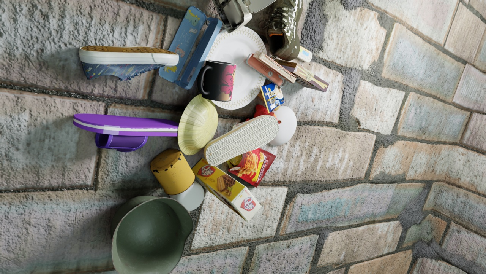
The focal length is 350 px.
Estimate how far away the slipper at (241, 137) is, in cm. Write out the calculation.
Edge pixels: (204, 155), (278, 123)
Actual size across the line of sight: about 24.9 cm
Size in pixels = sqrt((278 - 204)^2 + (155 - 123)^2) = 81 px
Depth = focal length * actual size / size in pixels = 350 * 24.9 / 81 = 107.6 cm
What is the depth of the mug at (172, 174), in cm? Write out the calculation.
Edge pixels: (161, 152), (185, 190)
Actual size across the line of sight: about 13.0 cm
Size in pixels = sqrt((185 - 161)^2 + (190 - 152)^2) = 45 px
Depth = focal length * actual size / size in pixels = 350 * 13.0 / 45 = 101.1 cm
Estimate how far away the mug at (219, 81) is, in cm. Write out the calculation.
Edge pixels: (217, 61), (217, 101)
Actual size across the line of sight: about 10.6 cm
Size in pixels = 101 - 61 = 40 px
Depth = focal length * actual size / size in pixels = 350 * 10.6 / 40 = 92.8 cm
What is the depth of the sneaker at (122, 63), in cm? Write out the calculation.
Edge pixels: (79, 59), (178, 61)
Actual size across the line of sight: about 23.9 cm
Size in pixels = sqrt((178 - 79)^2 + (61 - 59)^2) = 99 px
Depth = focal length * actual size / size in pixels = 350 * 23.9 / 99 = 84.5 cm
